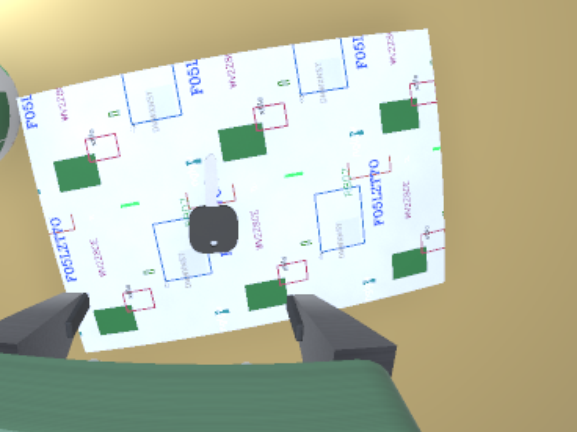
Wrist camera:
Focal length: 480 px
What distance separates the spot at pixel (372, 309) from the camera (centimetres)? Roughly is fine. Reply in plain English.
Answer:
About 33 cm from the camera.
Is the spot at pixel (489, 69) set back farther from the camera than the spot at pixel (248, 75)?
Answer:
Yes.
How far does the book at (286, 172) lie from the point of view of this shot (centimetres)? Roughly is fine. Reply in plain English.
Answer:
Around 27 cm.
Depth reading at the key at (212, 218) (centimetres)? Roughly is fine. Reply in plain English.
Answer:
Looks like 26 cm.
How far is the spot at pixel (126, 179) from me, looking through this camera (centimetres)? Roughly is fine. Reply in plain English.
Answer:
25 cm.
